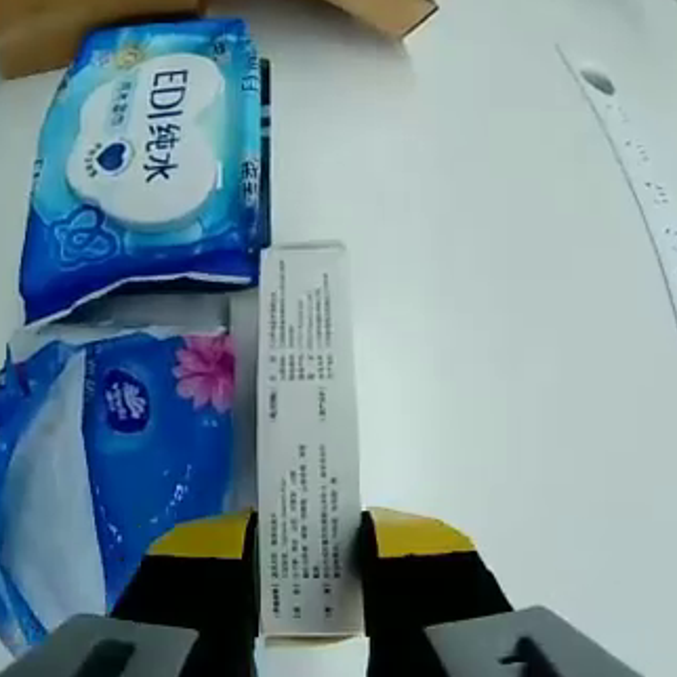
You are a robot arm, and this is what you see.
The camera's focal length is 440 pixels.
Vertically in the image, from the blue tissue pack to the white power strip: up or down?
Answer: up
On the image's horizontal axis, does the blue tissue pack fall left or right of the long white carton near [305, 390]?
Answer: left
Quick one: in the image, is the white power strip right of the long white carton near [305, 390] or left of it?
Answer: right
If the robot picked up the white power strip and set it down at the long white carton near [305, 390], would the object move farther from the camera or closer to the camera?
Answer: closer
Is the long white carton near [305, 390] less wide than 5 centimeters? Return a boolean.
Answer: true
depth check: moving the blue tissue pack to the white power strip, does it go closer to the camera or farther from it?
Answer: farther
